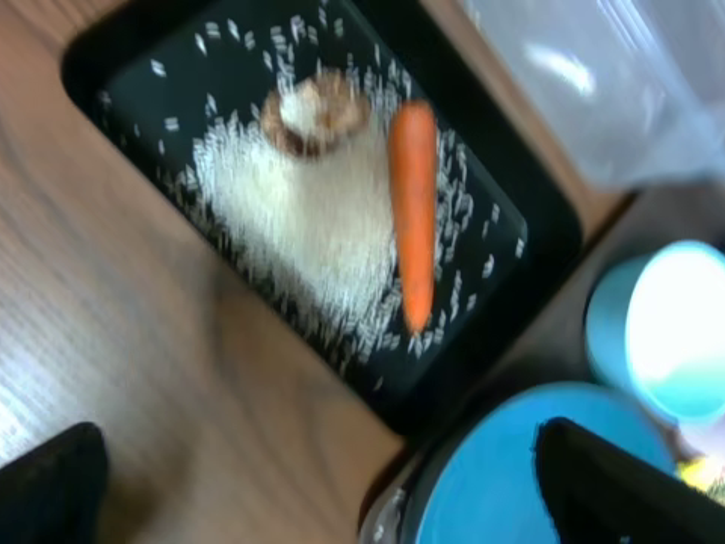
**Please tell me the depth of the point at (212, 372) as seen from the camera. Answer in cm. Round it.**
About 27 cm

**Please tell me the depth of the point at (651, 281) as seen from the camera. Answer in cm. Round it.**
About 39 cm

**Please tell me the depth of the point at (145, 244) as seen from the camera. Answer in cm. Round it.**
About 26 cm

**Please tell me the depth of the point at (194, 257) as seen from the camera. Answer in cm. Round it.**
About 26 cm

